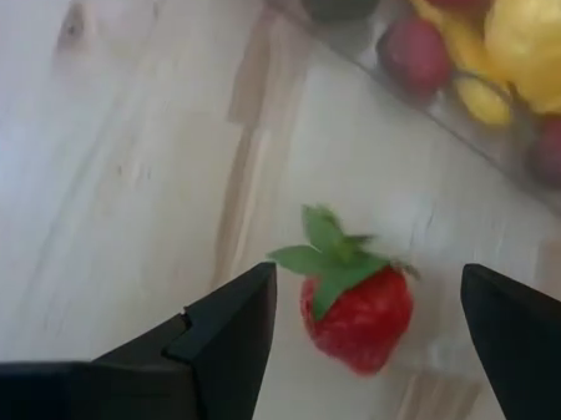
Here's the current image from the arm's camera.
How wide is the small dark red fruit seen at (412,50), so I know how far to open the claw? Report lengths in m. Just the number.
0.026

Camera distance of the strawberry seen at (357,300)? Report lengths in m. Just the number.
0.114

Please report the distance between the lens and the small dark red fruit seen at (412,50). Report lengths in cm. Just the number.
13.3

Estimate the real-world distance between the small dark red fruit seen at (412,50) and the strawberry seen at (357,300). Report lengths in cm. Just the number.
8.3

